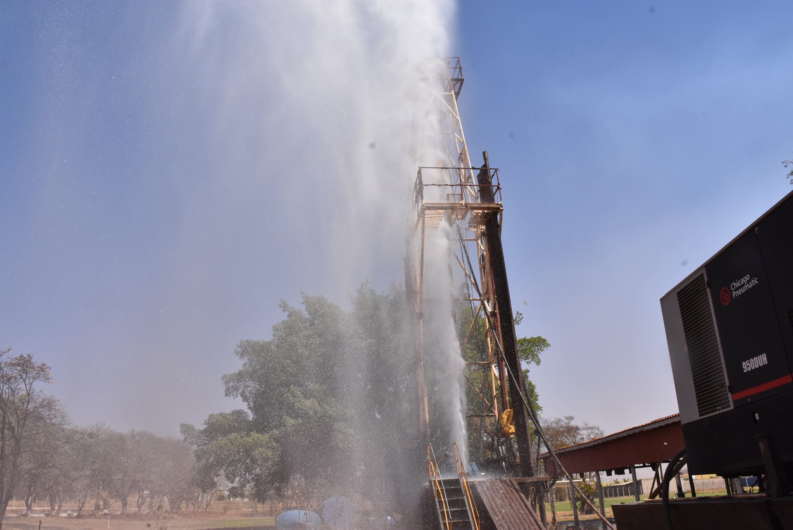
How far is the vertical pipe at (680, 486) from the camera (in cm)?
590.6
